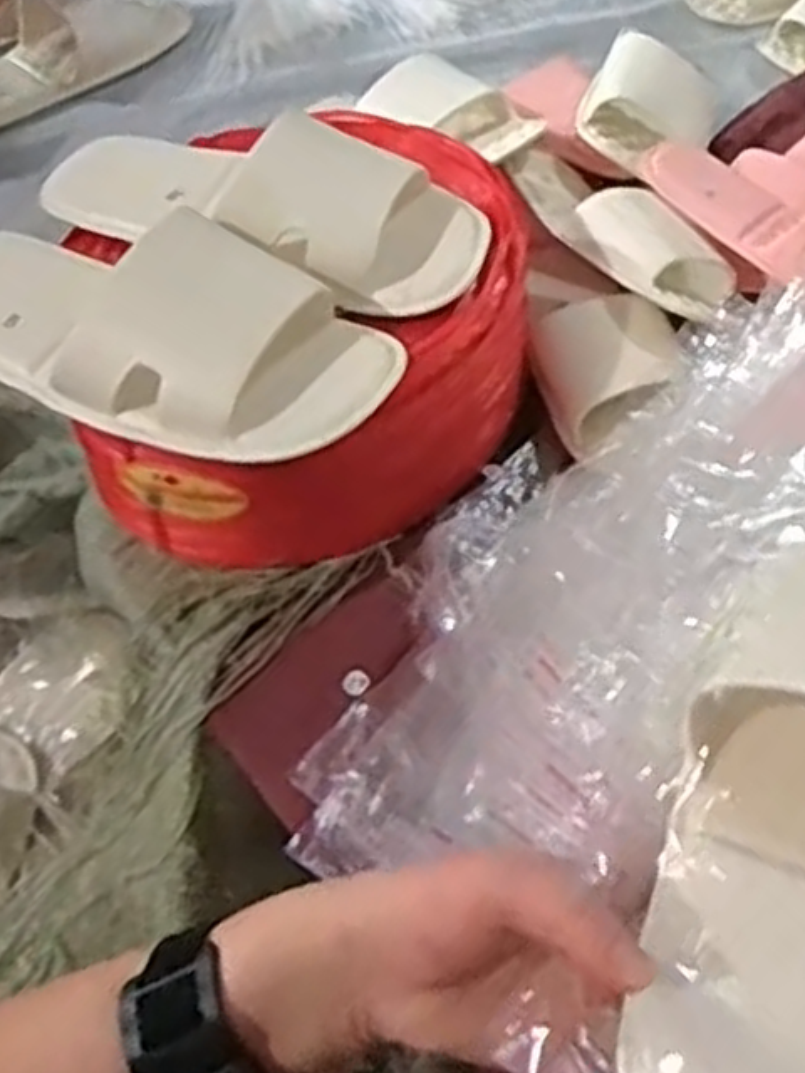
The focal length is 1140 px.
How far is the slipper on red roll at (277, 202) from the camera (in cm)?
65.2
